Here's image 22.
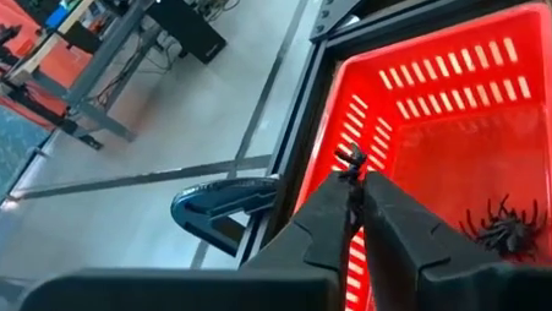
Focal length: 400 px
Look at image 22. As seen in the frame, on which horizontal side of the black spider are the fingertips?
Left.
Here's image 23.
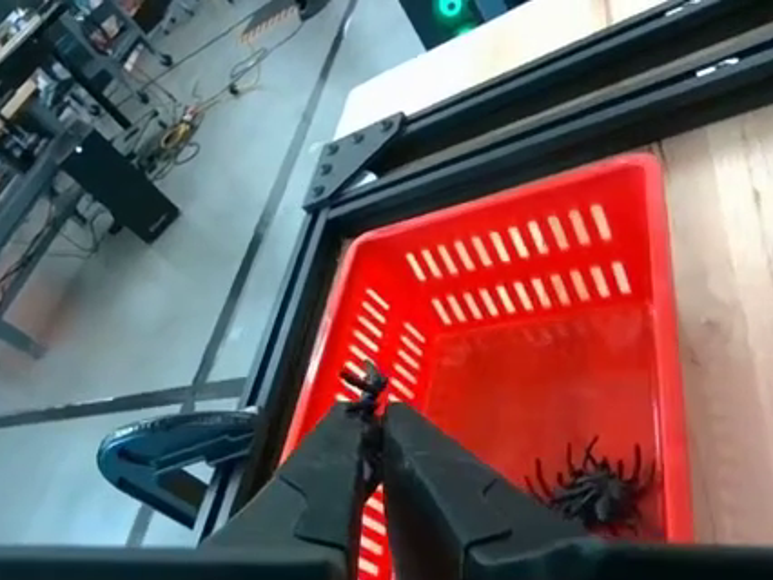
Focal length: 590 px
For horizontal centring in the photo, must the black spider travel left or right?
Left.
